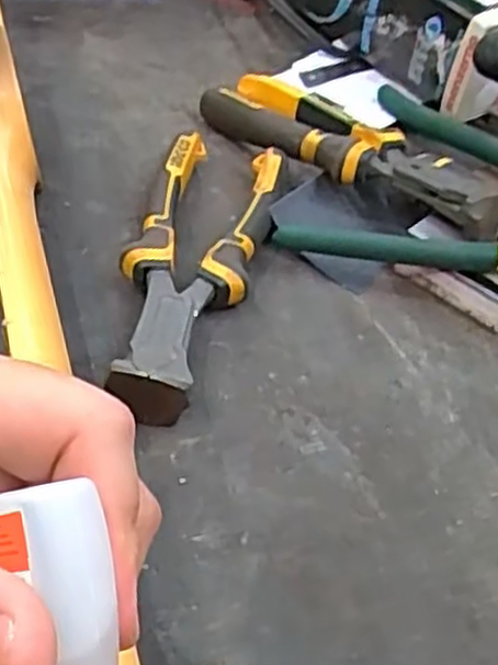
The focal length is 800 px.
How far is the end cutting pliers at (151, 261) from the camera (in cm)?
41.1
